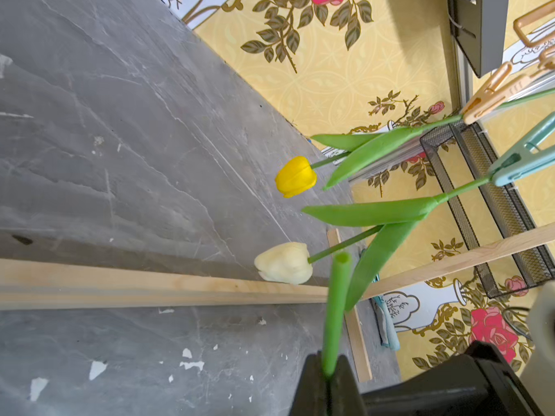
(1) Please tell me the depth of the spot at (383, 350) as seen from the camera. (Unit: cm) Tell me briefly.
Solution: The spot at (383, 350) sits about 60 cm away.
(2) What's the range from the camera to the thin green stem @ (335, 312) (cm)? Tell me briefly.
Solution: Looks like 7 cm.
(3) Relative to the spot at (262, 406), how far back does the spot at (497, 313) sit (cm)? Tell me briefly.
Solution: Estimated 31 cm.
